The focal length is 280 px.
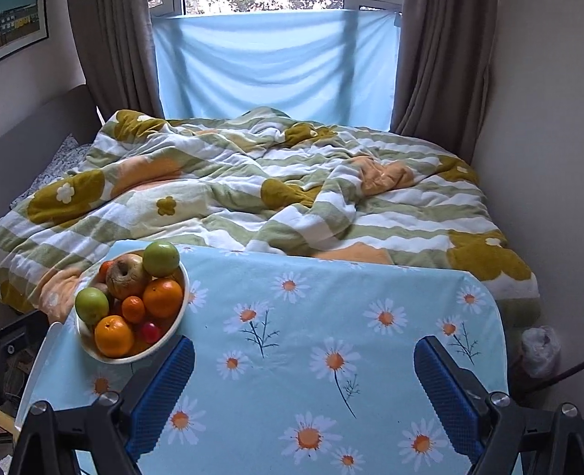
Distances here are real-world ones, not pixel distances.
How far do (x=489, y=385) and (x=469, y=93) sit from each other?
1.334 metres

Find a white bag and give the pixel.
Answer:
[541,350]

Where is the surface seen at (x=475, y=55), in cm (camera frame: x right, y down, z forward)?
(82.5, -86.9, 90.4)

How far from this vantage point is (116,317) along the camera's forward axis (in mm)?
315

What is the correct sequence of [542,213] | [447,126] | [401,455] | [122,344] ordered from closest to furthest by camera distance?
[401,455] → [122,344] → [542,213] → [447,126]

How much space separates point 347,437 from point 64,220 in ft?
3.443

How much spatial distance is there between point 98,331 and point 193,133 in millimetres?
957

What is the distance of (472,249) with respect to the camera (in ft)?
1.916

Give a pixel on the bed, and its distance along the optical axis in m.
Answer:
(255, 196), 0.821 m

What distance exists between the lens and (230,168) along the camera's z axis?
944 mm

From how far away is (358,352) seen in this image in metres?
0.332

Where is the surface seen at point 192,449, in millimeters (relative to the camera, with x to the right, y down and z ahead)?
(-117, 237, 242)

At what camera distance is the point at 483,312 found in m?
0.354

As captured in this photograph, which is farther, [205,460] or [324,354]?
[324,354]

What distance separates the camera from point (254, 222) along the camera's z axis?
79.4 cm

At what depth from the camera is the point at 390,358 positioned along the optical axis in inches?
12.74

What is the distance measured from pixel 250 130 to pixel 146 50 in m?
0.763

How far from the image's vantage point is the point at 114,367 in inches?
12.16

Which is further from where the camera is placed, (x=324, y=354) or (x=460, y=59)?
(x=460, y=59)
